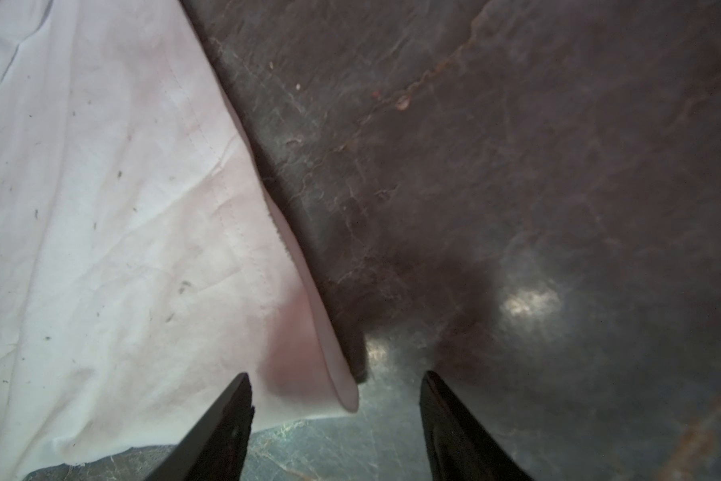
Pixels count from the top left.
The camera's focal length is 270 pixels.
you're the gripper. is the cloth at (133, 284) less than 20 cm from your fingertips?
Yep.
